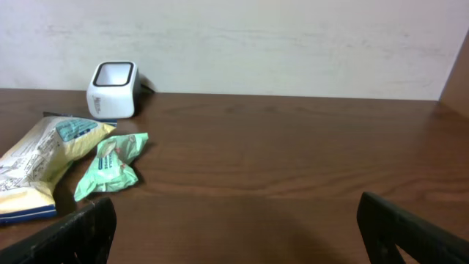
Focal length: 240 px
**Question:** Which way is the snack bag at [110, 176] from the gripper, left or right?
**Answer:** left

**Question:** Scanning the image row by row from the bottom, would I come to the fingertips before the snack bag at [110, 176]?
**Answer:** yes

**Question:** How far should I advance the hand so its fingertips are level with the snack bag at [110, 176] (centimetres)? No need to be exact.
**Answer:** 18 centimetres

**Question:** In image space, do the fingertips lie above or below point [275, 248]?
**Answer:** above

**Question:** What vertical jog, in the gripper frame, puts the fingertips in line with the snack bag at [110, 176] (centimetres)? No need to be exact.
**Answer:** down: 11 centimetres

